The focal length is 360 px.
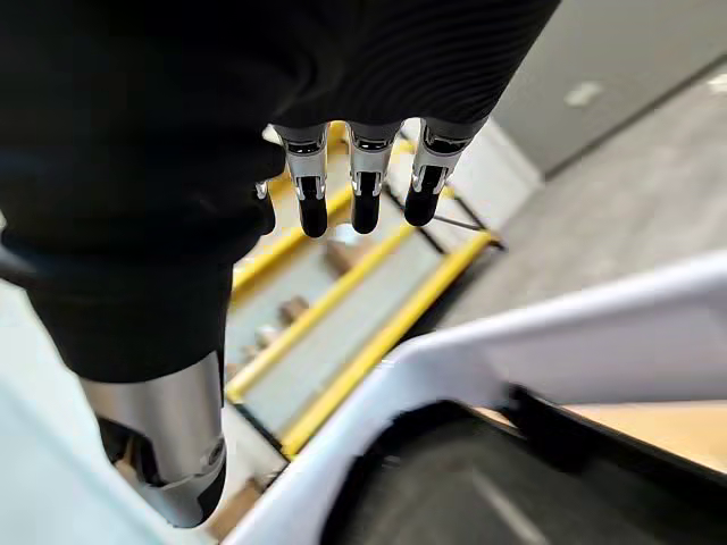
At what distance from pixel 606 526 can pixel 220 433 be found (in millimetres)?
159

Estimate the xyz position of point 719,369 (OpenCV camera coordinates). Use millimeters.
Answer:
(154, 33, 146)

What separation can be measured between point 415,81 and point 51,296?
7.6 cm

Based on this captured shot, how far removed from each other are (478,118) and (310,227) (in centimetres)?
11.1

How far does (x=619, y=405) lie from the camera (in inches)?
6.98

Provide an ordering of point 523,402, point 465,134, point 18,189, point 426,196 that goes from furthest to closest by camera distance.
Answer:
1. point 523,402
2. point 426,196
3. point 465,134
4. point 18,189

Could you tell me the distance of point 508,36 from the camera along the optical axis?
0.217ft

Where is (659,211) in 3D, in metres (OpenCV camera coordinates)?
(1.050, -0.262, 1.203)

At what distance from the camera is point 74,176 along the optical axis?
0.149 feet

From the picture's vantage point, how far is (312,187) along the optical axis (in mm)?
162

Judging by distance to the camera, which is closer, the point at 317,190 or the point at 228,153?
the point at 228,153

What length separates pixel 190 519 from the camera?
0.09m

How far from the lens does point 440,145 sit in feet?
0.41

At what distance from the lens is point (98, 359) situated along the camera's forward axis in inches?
2.45

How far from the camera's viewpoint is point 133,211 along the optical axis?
51 millimetres

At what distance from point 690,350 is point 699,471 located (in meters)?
0.06

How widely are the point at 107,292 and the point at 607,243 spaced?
1.57 m

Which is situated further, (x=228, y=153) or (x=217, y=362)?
(x=217, y=362)

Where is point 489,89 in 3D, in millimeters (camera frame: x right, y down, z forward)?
(32, -45, 81)

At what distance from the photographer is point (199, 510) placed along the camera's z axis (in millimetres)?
88

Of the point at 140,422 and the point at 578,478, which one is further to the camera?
the point at 578,478

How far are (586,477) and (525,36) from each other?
18.0cm

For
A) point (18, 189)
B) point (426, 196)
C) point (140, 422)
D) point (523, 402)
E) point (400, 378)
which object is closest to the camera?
point (18, 189)
